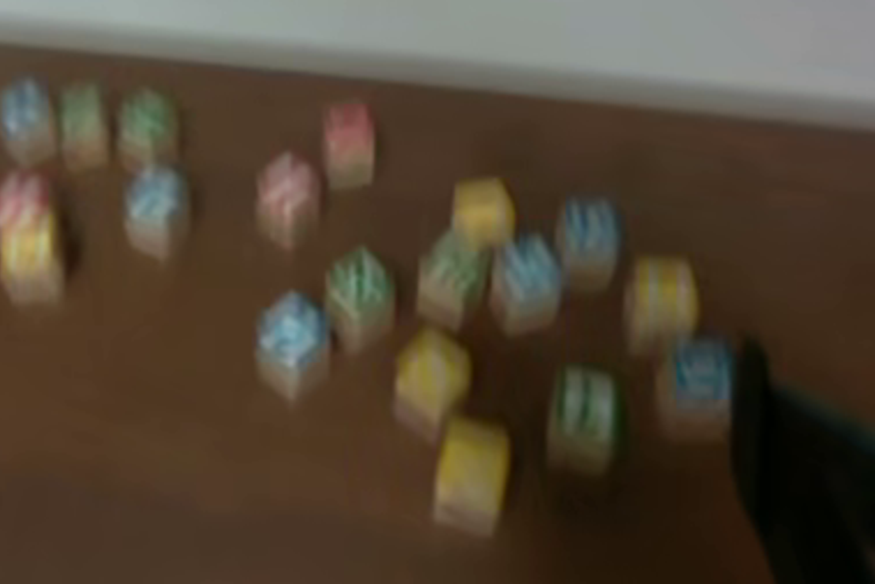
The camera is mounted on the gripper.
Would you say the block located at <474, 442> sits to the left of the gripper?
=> No
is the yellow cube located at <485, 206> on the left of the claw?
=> No
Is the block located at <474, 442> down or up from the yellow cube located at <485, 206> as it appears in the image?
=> Down
